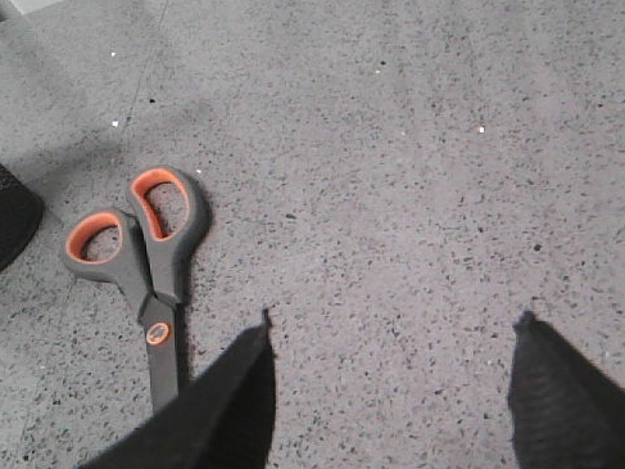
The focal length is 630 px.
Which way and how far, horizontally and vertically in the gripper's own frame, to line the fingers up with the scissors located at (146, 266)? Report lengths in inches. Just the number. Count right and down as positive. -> (-4.9, 2.9)
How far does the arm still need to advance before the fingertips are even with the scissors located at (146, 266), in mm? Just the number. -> 190
